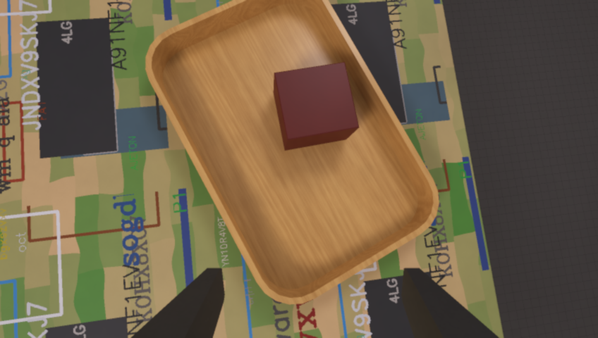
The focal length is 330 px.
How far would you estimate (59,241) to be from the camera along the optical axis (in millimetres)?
314

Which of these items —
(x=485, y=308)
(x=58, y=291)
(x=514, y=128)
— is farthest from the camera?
(x=514, y=128)

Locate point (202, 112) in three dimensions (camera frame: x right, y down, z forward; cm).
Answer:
(-9.8, -5.8, 33.9)

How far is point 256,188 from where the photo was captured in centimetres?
33.4

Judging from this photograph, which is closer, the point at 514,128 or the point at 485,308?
the point at 485,308

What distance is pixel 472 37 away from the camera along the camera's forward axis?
105.8 centimetres

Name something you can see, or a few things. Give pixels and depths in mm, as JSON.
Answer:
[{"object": "tray", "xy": [272, 188], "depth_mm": 335}, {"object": "box", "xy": [314, 105], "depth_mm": 295}]

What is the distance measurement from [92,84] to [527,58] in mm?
1222

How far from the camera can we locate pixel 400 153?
340mm

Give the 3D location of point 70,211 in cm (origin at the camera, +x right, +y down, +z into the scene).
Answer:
(-22.0, 4.1, 31.8)

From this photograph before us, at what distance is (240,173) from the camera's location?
1.096 feet

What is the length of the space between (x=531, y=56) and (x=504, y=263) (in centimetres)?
66.1

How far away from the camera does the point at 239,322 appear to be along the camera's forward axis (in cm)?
31.9

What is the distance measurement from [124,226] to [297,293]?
17.9 centimetres

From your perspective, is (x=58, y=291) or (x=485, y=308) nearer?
(x=58, y=291)

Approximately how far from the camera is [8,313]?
30.3cm

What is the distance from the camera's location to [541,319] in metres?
0.962

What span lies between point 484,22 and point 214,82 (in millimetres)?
1069
